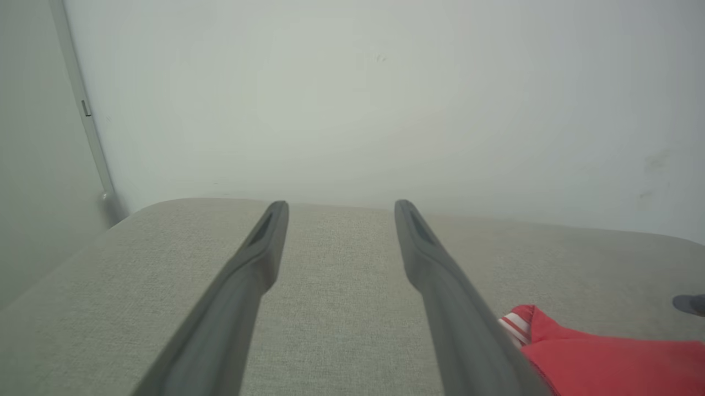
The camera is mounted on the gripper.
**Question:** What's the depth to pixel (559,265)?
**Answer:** Approximately 36.3 centimeters.

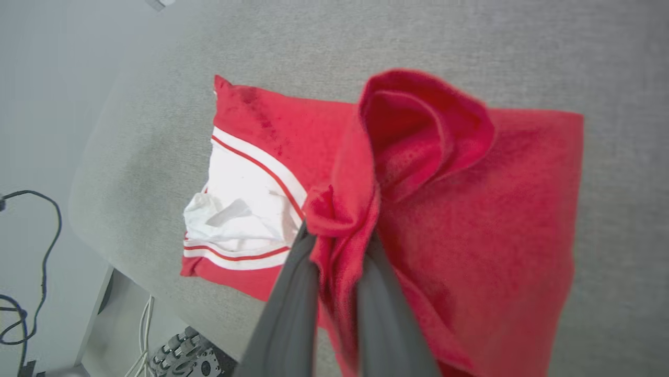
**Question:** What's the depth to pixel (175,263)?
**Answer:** Approximately 27.3 centimeters.

